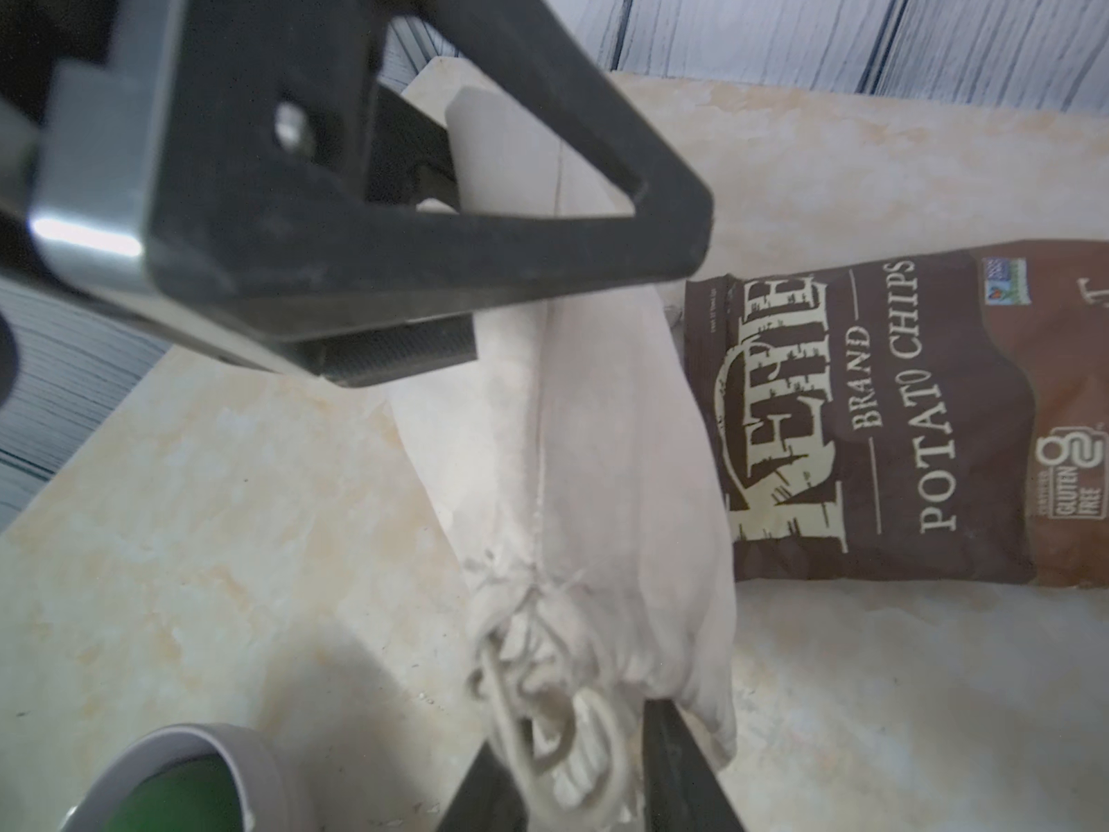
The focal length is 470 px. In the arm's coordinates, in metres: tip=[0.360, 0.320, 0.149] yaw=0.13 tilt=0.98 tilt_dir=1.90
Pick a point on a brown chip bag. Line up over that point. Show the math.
Brown chip bag: at (934, 402)
Spot straight below the gripper: (672, 709)
Gap right in the picture: about 0.118 m
Gap up in the picture: about 0.103 m
Picture right, in the arm's axes = (cos(yaw), sin(yaw)) = (cos(0.13), sin(0.13)) = (0.992, 0.130)
Picture up, in the arm's axes = (-sin(yaw), cos(yaw)) = (-0.130, 0.992)
Move = gap right * picture right + gap up * picture up = 0.118 * (0.992, 0.130) + 0.103 * (-0.130, 0.992) = (0.104, 0.118) m
Target = tip + move = (0.360, 0.320) + (0.104, 0.118) = (0.464, 0.438) m
Distance to move = sqrt(0.104^2 + 0.118^2) = 0.157 m
Lined up already (within 0.02 m)? 0.157 >= 0.02, so no
